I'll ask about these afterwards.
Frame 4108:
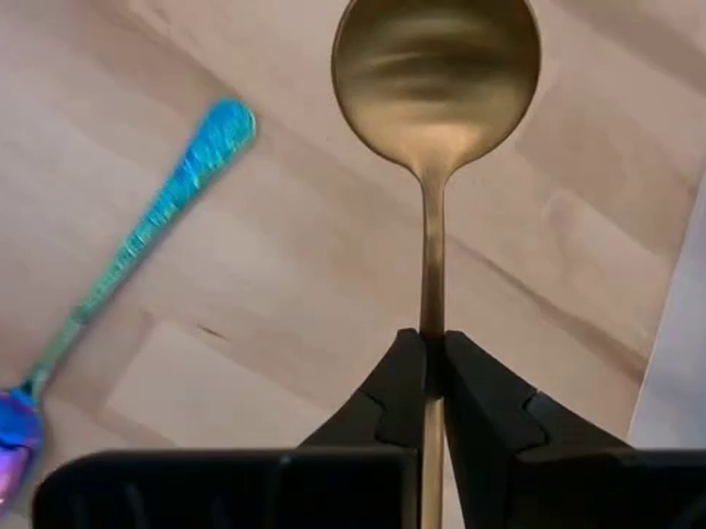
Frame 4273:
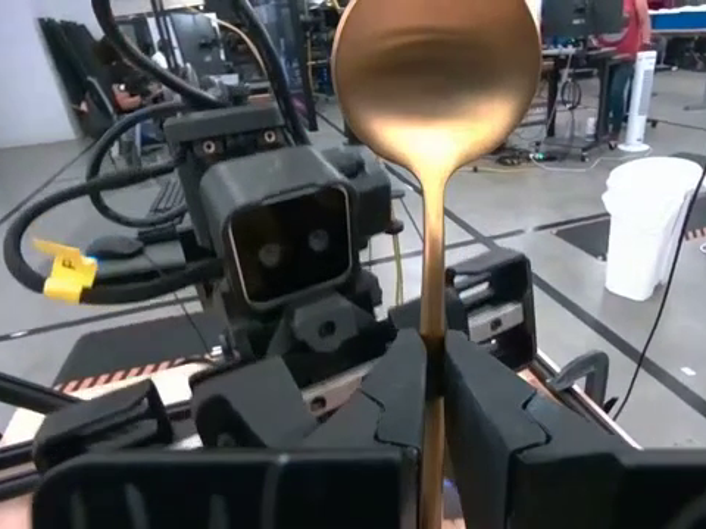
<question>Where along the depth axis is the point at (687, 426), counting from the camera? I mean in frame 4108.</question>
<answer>approximately 0.21 m</answer>
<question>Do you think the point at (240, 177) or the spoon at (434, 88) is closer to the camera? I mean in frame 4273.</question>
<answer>the spoon at (434, 88)</answer>
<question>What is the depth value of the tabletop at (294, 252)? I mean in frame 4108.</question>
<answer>approximately 0.20 m</answer>
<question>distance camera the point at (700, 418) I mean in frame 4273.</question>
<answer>approximately 1.56 m</answer>
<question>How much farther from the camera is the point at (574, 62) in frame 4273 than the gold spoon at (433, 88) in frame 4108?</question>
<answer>4.17 m</answer>
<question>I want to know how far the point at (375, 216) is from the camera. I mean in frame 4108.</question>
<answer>approximately 0.20 m</answer>
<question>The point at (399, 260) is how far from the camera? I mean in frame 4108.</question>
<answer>approximately 0.20 m</answer>
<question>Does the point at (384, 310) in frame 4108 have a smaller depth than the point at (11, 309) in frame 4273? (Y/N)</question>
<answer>Y</answer>
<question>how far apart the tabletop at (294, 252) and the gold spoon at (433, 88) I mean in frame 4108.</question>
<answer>approximately 0.12 m</answer>
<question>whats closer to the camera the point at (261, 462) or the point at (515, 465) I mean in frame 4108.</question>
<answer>the point at (261, 462)</answer>
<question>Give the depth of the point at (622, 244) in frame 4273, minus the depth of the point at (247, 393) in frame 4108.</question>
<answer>1.99 m</answer>
